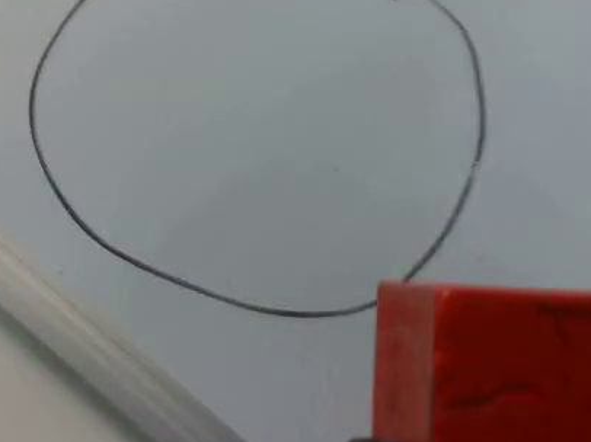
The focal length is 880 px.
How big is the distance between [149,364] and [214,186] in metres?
0.056

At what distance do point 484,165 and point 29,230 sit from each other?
13.6 cm

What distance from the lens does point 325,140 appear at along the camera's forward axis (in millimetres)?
269

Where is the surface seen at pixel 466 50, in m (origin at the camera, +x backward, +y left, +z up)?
(-0.278, -0.052, 0.052)

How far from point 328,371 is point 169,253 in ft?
0.190

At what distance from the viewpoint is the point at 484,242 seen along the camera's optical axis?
0.869ft

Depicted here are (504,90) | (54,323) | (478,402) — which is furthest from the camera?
(504,90)

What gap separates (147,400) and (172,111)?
87 mm

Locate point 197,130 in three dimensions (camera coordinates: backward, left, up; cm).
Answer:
(-26.8, 3.0, 2.8)

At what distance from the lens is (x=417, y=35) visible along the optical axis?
278 mm

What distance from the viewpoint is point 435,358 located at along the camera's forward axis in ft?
0.314

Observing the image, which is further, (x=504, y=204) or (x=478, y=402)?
(x=504, y=204)

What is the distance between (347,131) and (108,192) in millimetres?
74

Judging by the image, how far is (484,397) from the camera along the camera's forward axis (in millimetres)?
96

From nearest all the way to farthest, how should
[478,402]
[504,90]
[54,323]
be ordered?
[478,402], [54,323], [504,90]

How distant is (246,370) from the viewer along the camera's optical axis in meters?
0.254

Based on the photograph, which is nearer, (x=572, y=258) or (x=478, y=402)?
(x=478, y=402)

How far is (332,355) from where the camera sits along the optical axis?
0.839 feet

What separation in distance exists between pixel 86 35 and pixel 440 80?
0.109 metres

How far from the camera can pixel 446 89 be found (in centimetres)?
27.4

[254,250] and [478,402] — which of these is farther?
[254,250]

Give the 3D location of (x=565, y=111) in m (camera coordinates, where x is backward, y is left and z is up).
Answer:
(-0.275, -0.081, 0.033)

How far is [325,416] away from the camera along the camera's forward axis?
0.828ft
